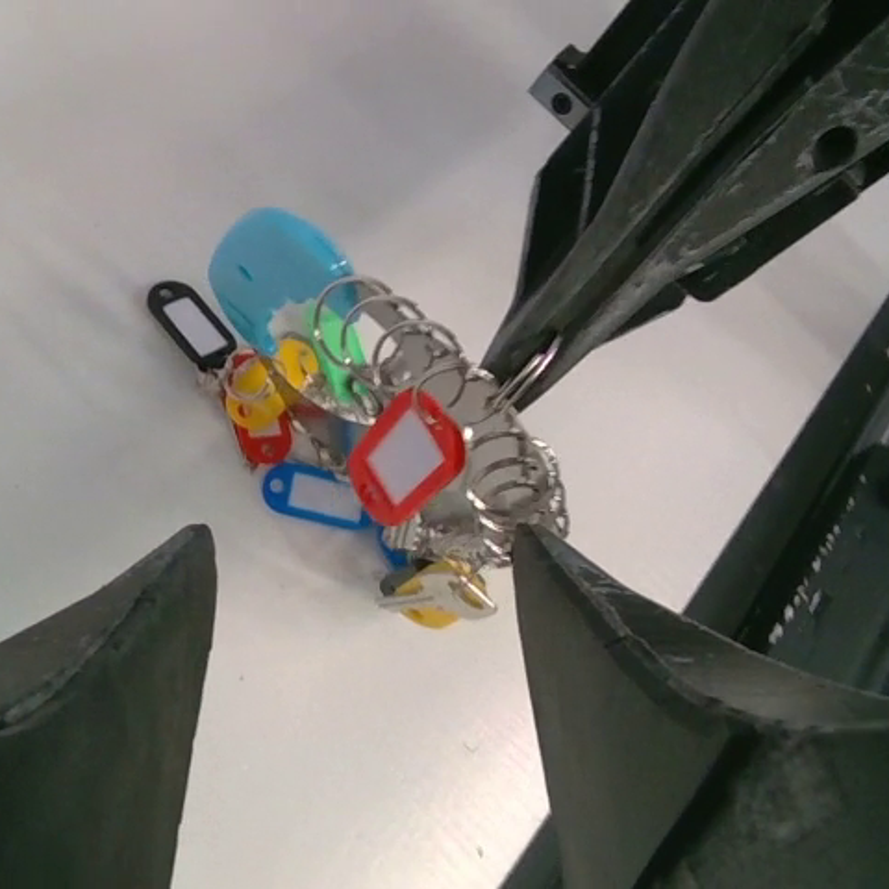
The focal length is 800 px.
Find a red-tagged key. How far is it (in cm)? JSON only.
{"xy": [410, 454], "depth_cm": 17.6}
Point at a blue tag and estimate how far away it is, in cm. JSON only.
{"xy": [306, 491], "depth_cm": 32.2}
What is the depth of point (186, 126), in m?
0.383
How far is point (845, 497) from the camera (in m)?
0.413
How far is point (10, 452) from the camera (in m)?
0.299
